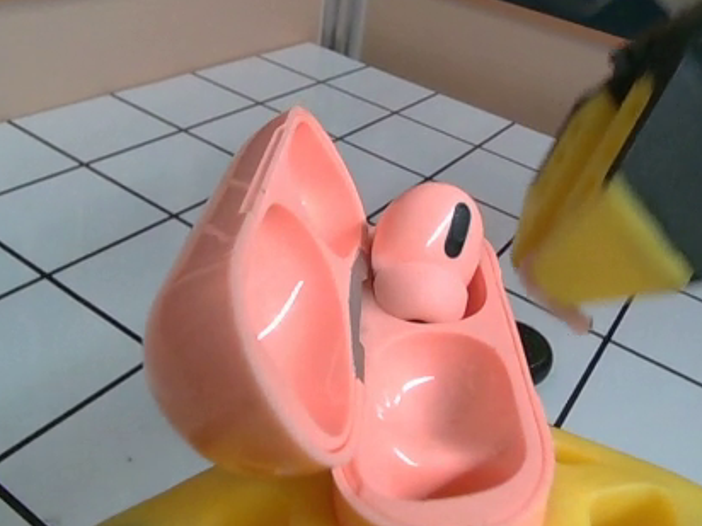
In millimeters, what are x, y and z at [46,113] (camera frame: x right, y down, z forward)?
(-263, -131, 601)

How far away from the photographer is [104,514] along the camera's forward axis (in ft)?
1.010

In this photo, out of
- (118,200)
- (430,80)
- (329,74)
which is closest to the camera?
(118,200)

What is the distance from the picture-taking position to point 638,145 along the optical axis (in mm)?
157

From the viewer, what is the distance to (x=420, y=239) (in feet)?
0.282

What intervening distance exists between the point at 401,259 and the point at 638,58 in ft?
0.501

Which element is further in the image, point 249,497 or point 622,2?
point 622,2

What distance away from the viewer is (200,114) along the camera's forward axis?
64.0 cm

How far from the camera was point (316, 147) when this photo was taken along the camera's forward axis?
92 mm

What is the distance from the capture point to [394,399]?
0.075 m

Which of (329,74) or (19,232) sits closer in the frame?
(19,232)

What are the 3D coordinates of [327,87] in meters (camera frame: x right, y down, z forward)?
(-0.025, -0.195, 0.742)

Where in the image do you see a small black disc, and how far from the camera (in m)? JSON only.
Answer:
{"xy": [539, 353], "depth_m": 0.398}

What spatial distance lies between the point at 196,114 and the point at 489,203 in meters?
0.286

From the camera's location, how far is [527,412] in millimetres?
70

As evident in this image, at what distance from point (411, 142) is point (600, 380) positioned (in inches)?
12.79

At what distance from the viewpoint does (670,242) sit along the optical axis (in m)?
0.161

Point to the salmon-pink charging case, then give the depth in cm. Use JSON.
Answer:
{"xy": [435, 436], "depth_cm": 7.2}
